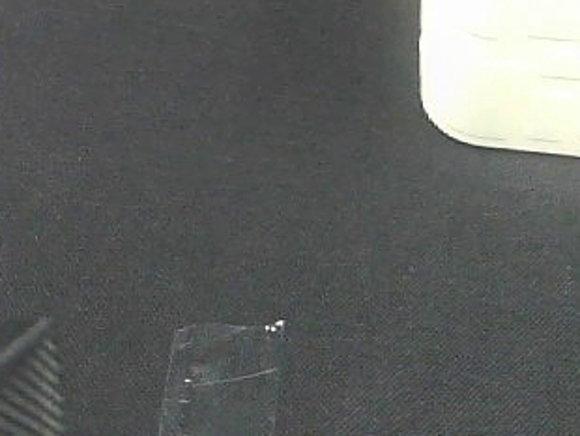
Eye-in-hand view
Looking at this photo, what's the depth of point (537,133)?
It's about 416mm away.
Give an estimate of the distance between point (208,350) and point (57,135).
137mm
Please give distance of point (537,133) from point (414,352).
Around 117mm.
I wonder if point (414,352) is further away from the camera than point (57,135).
no
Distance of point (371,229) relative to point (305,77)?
Roughly 96mm in a straight line.
